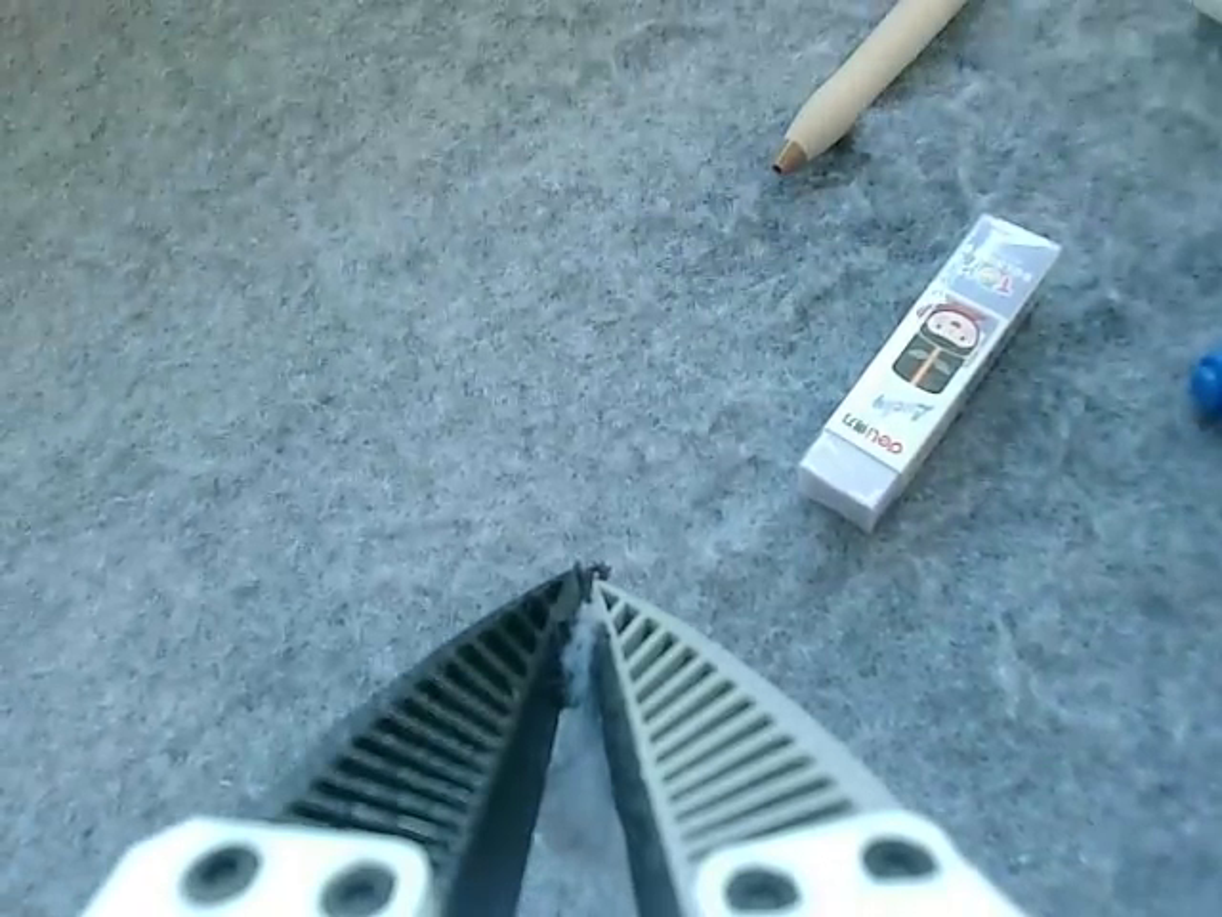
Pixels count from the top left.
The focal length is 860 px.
### In the real world, how wide is the eraser at (919, 381)?
Around 0.6 in, I'd say.

### How distant is the pencil at (829, 115) from the eraser at (919, 381)?
About 2.8 in.

### What is the real-world size of the eraser at (919, 381) at its longest?
I make the eraser at (919, 381) about 2.3 in.

